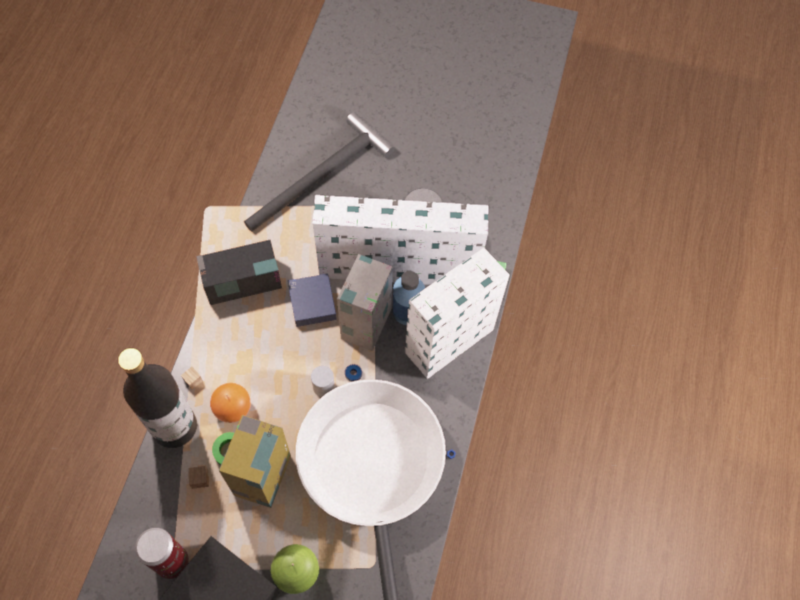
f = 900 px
[INFO] estimated depth of the bottle at [404, 294]: 4.9 ft.
[INFO] farther item, the box at [239, 272] vs the surface at [736, 333]: The surface at [736, 333].
[INFO] distant one of the cube at [191, 377], the surface at [718, 336]: The surface at [718, 336].
[INFO] distance between the surface at [119, 488] and the cube at [191, 377]: 2.3 ft.
[INFO] the surface at [423, 172]/the surface at [516, 451] closer to camera: The surface at [423, 172].
